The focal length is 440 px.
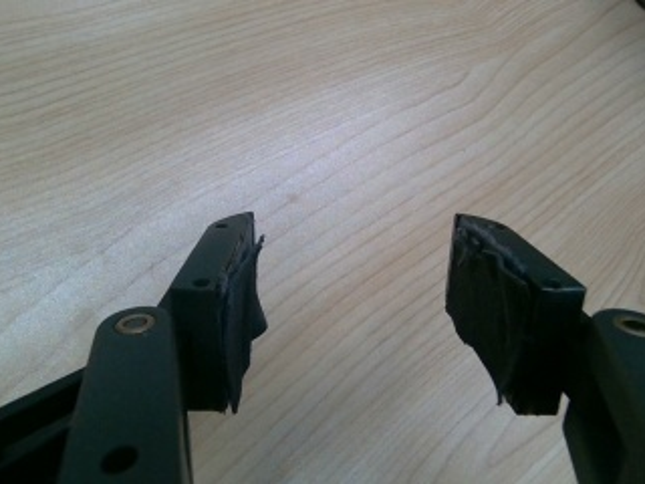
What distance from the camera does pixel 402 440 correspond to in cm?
14.7

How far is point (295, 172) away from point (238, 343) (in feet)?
0.285

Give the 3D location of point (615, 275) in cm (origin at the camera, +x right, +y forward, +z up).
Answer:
(13.2, 19.9, -1.5)

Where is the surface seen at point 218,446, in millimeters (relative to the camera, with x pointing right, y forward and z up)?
(-31, 128, -60)

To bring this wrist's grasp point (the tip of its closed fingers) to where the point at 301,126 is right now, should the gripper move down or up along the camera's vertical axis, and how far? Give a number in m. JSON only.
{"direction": "up", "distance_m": 0.039}

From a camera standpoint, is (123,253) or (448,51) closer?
(123,253)

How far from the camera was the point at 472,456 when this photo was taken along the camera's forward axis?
154mm

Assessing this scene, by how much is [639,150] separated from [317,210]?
0.597 ft

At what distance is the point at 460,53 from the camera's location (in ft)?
0.667

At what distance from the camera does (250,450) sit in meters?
0.130

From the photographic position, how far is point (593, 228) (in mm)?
202

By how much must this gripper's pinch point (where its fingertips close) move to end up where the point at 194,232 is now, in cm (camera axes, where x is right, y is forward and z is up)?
(-4.4, 3.4, -0.2)

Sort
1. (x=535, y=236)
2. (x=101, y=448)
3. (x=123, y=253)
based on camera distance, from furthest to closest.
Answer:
(x=535, y=236), (x=123, y=253), (x=101, y=448)

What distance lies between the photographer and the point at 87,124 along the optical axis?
139 millimetres

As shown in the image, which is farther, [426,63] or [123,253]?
[426,63]

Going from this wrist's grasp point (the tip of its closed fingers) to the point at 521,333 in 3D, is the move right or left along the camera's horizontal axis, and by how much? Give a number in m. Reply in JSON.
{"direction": "right", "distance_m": 0.032}

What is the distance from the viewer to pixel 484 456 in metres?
0.155

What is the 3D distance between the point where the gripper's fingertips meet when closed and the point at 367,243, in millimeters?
56

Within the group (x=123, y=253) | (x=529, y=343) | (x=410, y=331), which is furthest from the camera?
(x=410, y=331)

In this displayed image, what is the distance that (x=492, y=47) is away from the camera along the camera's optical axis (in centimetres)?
21.1

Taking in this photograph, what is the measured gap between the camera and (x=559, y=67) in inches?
8.80

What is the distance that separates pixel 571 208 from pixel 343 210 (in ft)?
0.367

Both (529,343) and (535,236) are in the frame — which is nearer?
(529,343)

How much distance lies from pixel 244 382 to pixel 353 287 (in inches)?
1.93

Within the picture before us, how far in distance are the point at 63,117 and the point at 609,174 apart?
236 mm

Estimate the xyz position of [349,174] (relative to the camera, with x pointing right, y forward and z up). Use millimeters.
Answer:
(10, 167, 26)

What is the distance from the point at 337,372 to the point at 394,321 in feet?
0.091
